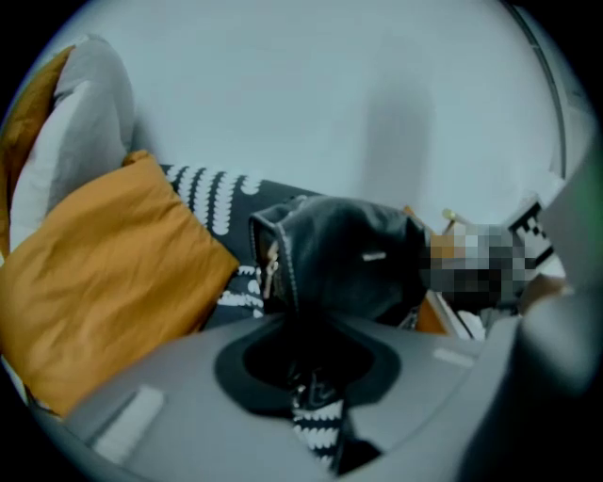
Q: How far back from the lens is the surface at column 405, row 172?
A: 37.4 cm
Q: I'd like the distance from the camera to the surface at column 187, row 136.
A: 29.5 cm
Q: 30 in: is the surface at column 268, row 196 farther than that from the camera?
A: no
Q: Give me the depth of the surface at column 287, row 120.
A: 30.4 cm
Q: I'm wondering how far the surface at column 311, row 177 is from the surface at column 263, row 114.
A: 21.9 cm
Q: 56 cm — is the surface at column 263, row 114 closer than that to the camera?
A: yes
